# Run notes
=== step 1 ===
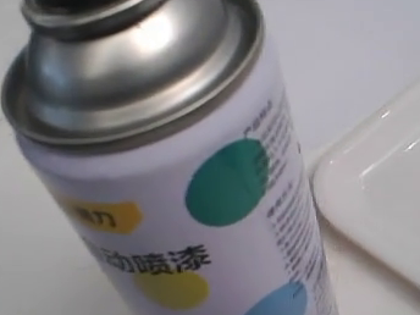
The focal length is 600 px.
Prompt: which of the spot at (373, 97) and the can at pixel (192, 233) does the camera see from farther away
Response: spot at (373, 97)

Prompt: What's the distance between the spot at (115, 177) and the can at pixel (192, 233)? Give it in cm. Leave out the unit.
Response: 2.2

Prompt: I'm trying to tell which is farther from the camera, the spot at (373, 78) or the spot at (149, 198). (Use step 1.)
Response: spot at (373, 78)

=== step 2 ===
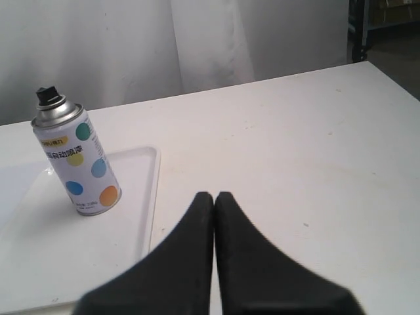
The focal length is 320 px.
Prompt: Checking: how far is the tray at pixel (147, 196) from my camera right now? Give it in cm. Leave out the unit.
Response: 43.1

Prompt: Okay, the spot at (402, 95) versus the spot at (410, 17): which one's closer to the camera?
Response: spot at (402, 95)

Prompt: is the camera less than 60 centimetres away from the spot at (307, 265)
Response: Yep.

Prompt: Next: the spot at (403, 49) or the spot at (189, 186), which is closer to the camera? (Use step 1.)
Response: spot at (189, 186)

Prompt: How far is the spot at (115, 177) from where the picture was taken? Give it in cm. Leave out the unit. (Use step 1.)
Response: 11.4

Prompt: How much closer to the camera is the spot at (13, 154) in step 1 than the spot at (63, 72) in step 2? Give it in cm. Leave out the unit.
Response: 50.2

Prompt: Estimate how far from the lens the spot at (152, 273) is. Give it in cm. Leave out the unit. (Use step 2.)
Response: 6.5

